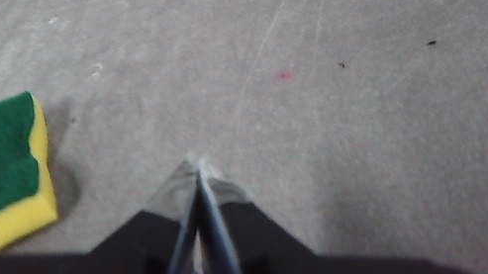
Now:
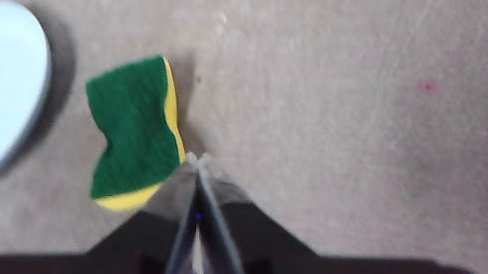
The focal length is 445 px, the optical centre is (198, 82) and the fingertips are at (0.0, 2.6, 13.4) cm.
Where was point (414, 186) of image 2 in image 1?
[282, 156]
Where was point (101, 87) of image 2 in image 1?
out of view
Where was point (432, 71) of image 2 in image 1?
[285, 63]
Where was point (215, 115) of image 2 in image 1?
[88, 145]
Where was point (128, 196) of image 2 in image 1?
out of view
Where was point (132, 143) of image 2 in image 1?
out of view
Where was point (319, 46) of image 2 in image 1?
[187, 68]
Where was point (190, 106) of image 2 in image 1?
[63, 144]
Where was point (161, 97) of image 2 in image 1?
[26, 128]
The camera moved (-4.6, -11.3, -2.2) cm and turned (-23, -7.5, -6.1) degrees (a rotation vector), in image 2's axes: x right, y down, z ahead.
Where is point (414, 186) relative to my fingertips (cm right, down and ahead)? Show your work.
Same point in image 1: (282, 156)
Lens distortion: small
Corrected for the turn = (282, 156) rotated by (23, 7.5, 6.1) degrees = (347, -13)
Disparity in y = -13 - 186 = -199 px
Pixels from centre = -13 - 82 = -95 px
Depth = (focal length · move down - pixels from centre · move ahead) / disparity = (445 · (-11.3) - (-95) · (-2.2)) / (-199) = (-5028.5 - 209) / (-199) = -5237.5 / (-199) = 26.3 cm
Right of the camera ≈ 12.6 cm
Down from the camera ≈ 6.1 cm
Offset = (right, down, depth) - fingertips = (12.6, 6.1, 26.3) - (0.0, 2.6, 13.4) = (12.6, 3.5, 12.9) cm
Between the fingers? no
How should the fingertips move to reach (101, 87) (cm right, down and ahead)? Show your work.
Same point in image 1: out of view, so can't triangulate
Estimated depth ≈ 33.7 cm
Right of the camera = (x - centre x) · depth / focal length = (101 - 198) · 33.7 / 445 = -7.3 cm
Down from the camera = (y - centre y) · depth / focal length = (87 - 82) · 33.7 / 445 = 0.4 cm
Offset = (right, down, depth) - fingertips = (-7.3, 0.4, 33.7) - (0.0, 2.6, 13.4) = (-7.3, -2.2, 20.3) cm
Between the fingers? no
